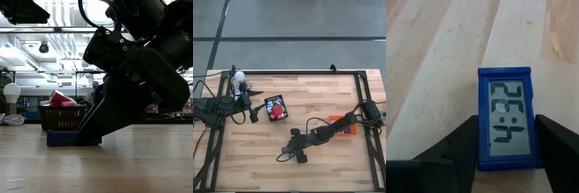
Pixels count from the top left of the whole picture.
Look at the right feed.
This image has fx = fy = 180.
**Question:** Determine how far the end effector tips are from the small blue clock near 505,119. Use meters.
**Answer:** 0.015 m

